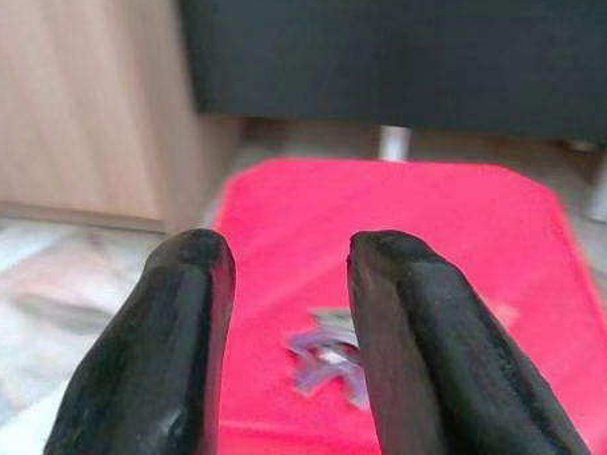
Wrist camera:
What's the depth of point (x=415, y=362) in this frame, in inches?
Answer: approx. 2.6 inches
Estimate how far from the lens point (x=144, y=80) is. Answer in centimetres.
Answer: approx. 80.4 centimetres
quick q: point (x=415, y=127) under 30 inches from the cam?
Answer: no
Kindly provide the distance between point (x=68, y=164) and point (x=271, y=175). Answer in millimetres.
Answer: approx. 599 millimetres
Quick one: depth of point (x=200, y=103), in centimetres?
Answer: approx. 97.1 centimetres
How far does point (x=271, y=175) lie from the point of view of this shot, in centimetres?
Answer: approx. 45.3 centimetres
